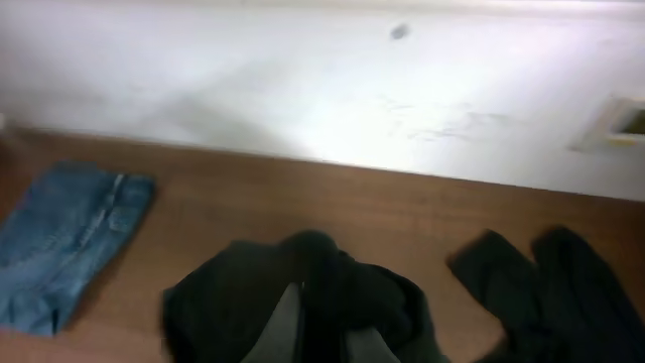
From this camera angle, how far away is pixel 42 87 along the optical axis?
724 millimetres

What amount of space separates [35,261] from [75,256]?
0.064 meters

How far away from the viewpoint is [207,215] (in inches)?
27.55

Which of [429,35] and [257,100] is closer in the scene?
[429,35]

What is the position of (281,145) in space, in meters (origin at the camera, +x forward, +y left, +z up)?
(0.744, 0.086, 0.078)

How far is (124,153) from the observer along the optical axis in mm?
810

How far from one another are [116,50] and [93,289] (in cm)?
45.1

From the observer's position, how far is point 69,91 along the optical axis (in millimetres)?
721

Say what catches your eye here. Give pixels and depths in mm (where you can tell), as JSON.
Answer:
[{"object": "black clothes", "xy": [242, 296]}, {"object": "white wall", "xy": [323, 91], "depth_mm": 589}]

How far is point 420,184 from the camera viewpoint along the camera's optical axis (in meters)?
0.720

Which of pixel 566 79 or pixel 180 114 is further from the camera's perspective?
pixel 180 114

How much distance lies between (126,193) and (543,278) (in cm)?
84.3

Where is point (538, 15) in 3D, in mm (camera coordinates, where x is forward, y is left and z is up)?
(419, -283, 213)

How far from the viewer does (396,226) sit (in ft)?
2.180

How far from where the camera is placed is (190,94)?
659 mm

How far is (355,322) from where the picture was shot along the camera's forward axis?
67 millimetres

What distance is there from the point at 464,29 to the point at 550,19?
104mm
